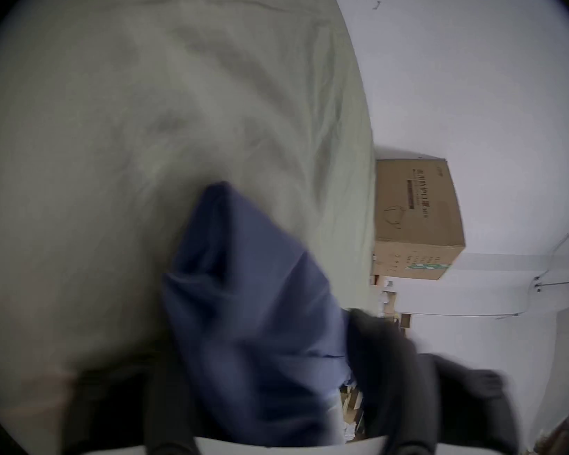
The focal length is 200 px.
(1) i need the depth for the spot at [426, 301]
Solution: Approximately 233.5 centimetres.
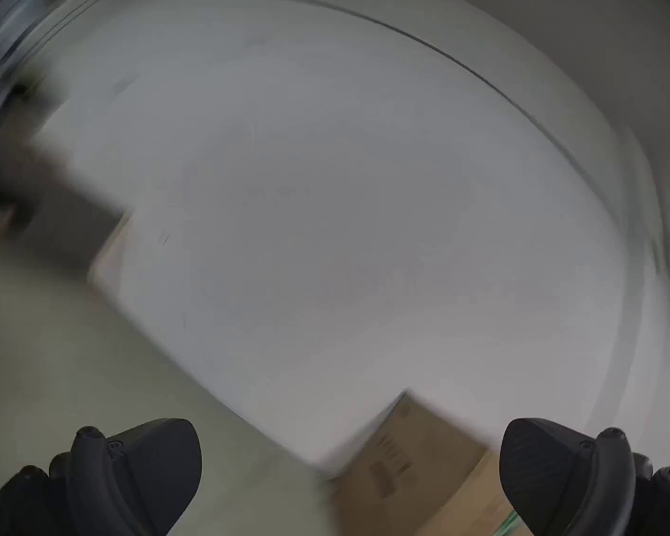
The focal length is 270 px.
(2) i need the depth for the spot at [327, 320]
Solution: Approximately 106.2 centimetres.
